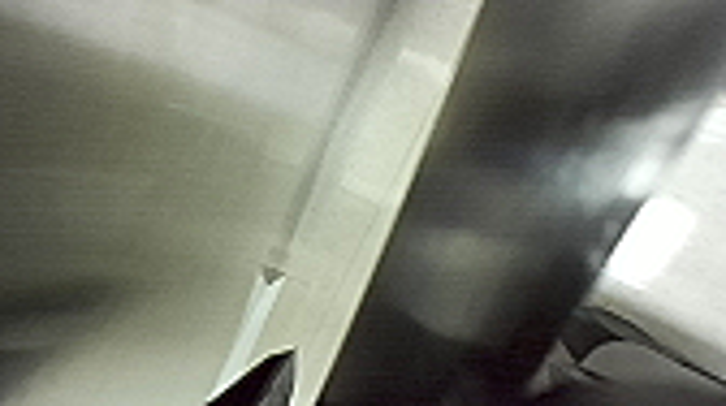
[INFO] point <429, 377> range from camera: 10.4 centimetres.
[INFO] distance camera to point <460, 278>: 9.6 centimetres.
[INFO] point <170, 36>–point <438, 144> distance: 11.3 centimetres.
